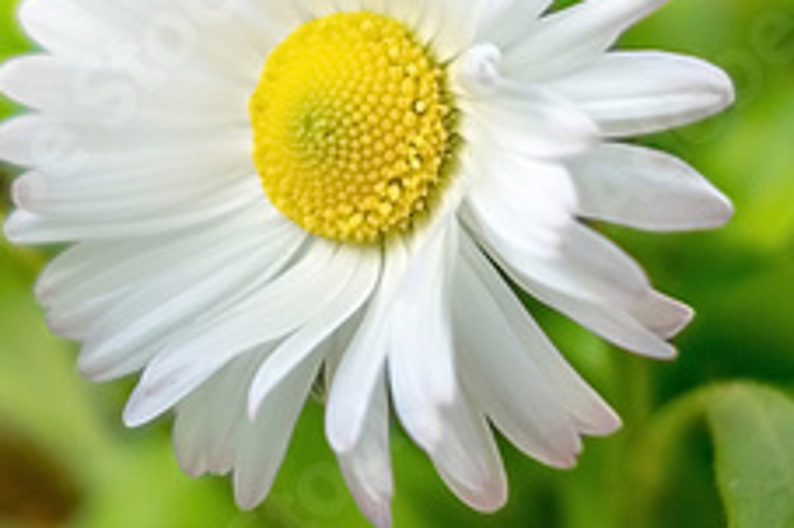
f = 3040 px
Less than 30 cm between the lens and the white petal at column 648, row 92? Yes or no? Yes.
Can you measure the spot at pixel column 201, row 428 to the spot at pixel column 141, row 201, in cm? About 1.3 cm.
how far away is the white daisy flower at column 351, row 134 from the camera in this shot
(in cm) About 16.2 cm.
How far do you reckon the white daisy flower at column 351, row 134 is from the white petal at column 648, row 92, in cm? About 1.7 cm.
Find the depth of the green leaf at column 792, row 515. (in cm) About 16.4 cm.
